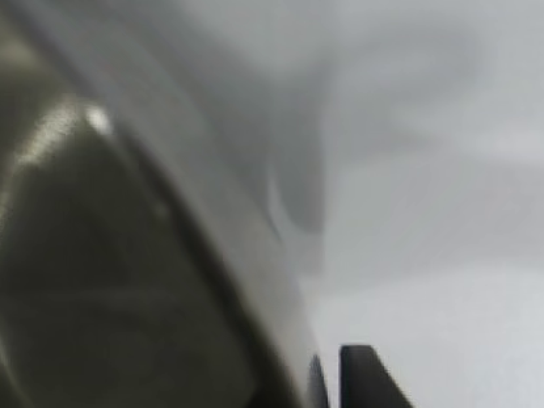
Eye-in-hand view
Is pixel (534,366) more distant from the camera than 0.25 metres?
=> no
How far is it from pixel (513,286) over to pixel (481,112) in m? Number only.
=> 0.042
How far is pixel (325,106) from where the picture was taken in m? Number only.
=> 0.152
From the camera, how far is pixel (501,54) in m? Number only.
=> 0.143
Give me the depth of pixel (502,378). (Unit: m) Number only.
=> 0.162
distance pixel (534,366) and pixel (501,54)
(Unit: m) Number only.
=> 0.075
does pixel (316,230) sit further than 0.37 metres away from the lens
=> no
